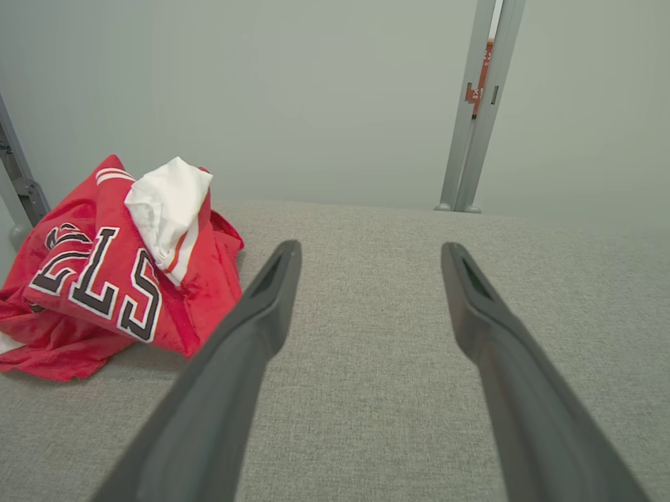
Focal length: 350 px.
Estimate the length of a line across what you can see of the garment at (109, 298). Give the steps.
Actual size ≈ 19.9 cm
Edge pixels: (47, 378), (207, 173)
Apparent size = √((207 − 47)² + (378 − 173)²) = 260 px
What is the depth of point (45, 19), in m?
0.61
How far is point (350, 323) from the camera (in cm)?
28.8
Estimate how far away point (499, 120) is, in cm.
68.6
